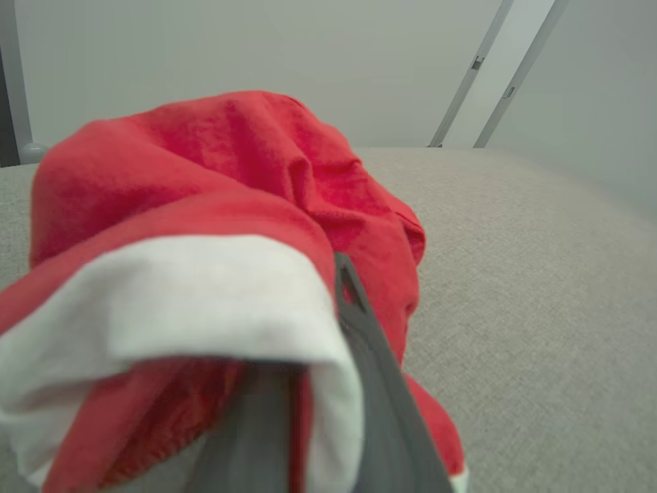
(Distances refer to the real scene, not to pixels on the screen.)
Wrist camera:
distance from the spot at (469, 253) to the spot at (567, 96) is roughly 0.860 metres
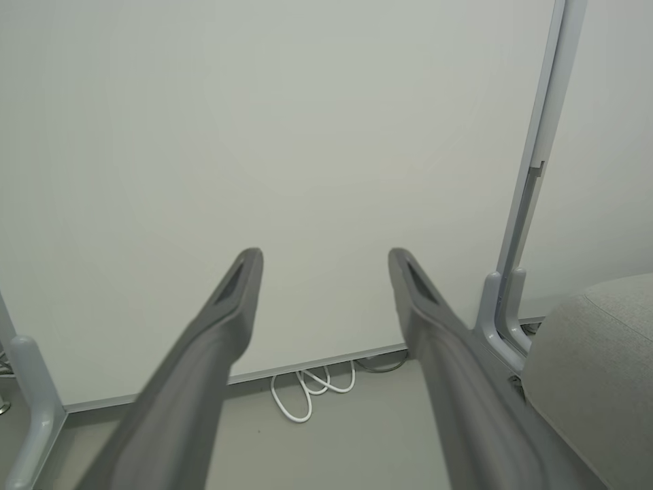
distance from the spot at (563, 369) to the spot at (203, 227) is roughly 0.642 metres
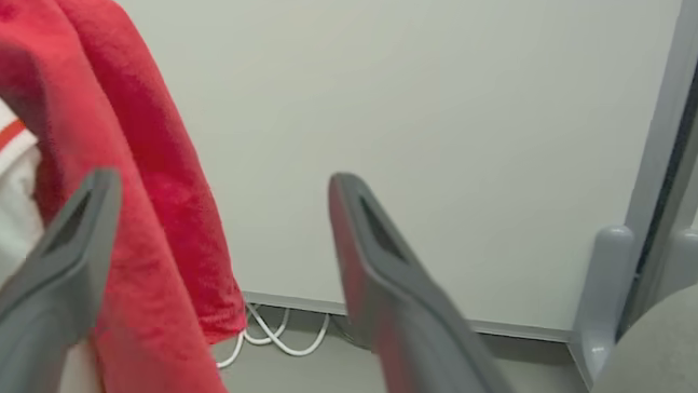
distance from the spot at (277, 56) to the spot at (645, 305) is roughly 0.561 metres
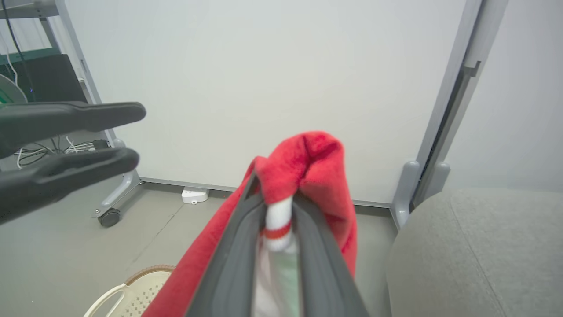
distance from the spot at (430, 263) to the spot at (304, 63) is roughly 0.461 metres
